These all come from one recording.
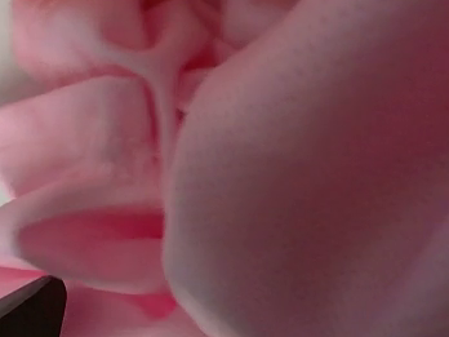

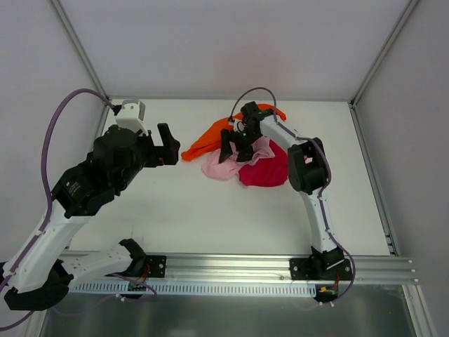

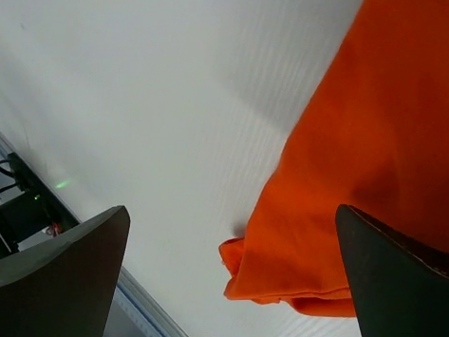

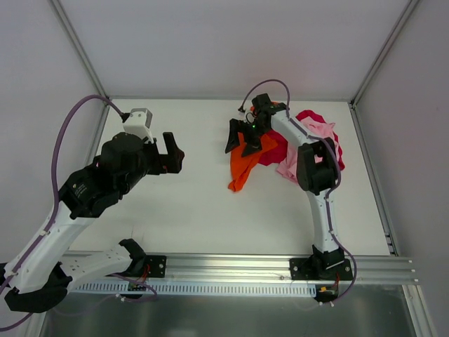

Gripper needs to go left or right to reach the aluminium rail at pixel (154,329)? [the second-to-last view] left
